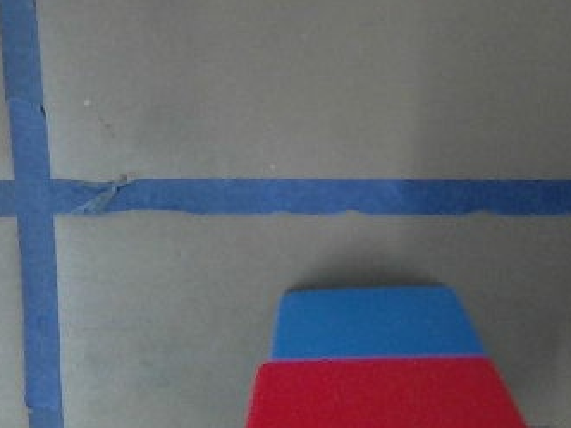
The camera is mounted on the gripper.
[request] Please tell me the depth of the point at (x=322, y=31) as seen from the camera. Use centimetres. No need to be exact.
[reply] 21 cm
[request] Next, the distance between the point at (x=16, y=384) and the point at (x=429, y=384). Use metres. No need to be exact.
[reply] 0.14 m
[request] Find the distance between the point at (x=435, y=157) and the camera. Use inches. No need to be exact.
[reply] 8 in
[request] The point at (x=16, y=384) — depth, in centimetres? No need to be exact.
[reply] 23 cm
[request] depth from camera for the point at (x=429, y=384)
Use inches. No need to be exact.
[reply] 6 in
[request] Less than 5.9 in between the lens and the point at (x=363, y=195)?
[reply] no
